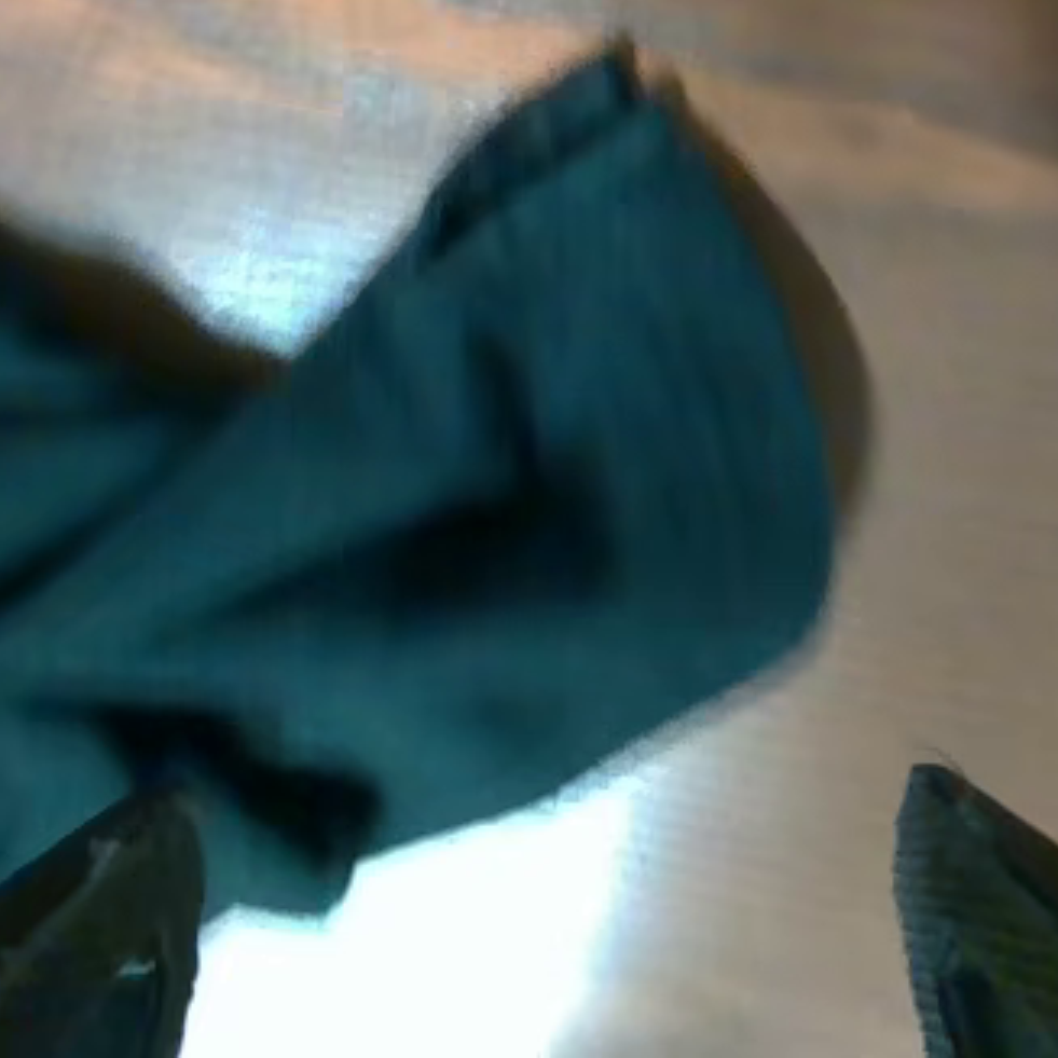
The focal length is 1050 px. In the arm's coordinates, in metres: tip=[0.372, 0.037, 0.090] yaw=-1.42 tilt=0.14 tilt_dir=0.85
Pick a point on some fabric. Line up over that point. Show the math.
Fabric: at (14, 584)
Going straight down, the gripper lands at: (590, 500)
Error right in the image ≈ -0.108 m
Error up in the image ≈ -0.019 m
Image right, in the arm's axes = (cos(yaw), sin(yaw)) = (cos(-1.42), sin(-1.42)) = (0.150, -0.989)
Image up, in the arm's axes = (-sin(yaw), cos(yaw)) = (0.989, 0.150)
Move = error right × image right + error up × image up = -0.108 × (0.150, -0.989) + (-0.019) × (0.989, 0.150) = (-0.035, 0.104) m
Goal = tip + move = (0.372, 0.037) + (-0.035, 0.104) = (0.337, 0.141) m
Length of the move = √((-0.035)² + 0.104²) = 0.110 m
Lined up already (within 0.02 m)? 0.110 ≥ 0.02, so no
